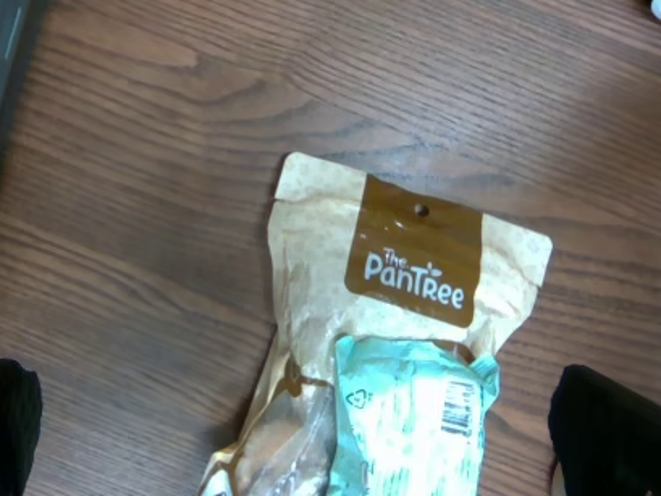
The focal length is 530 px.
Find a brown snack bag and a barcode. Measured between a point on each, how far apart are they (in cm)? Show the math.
Brown snack bag: pixel (399, 267), depth ~ 25.8 cm
Barcode: pixel (461, 391), depth ~ 23.8 cm
Offset across the image ~ 5.9 cm
Depth offset = 25.8 - 23.8 = 2.0 cm
Straight-line distance = sqrt(offset across the image**2 + depth offset**2) = sqrt(5.9**2 + 2.0**2) = 6.2 cm
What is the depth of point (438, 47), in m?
0.286
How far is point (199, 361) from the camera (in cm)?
29.3
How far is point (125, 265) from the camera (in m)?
0.292
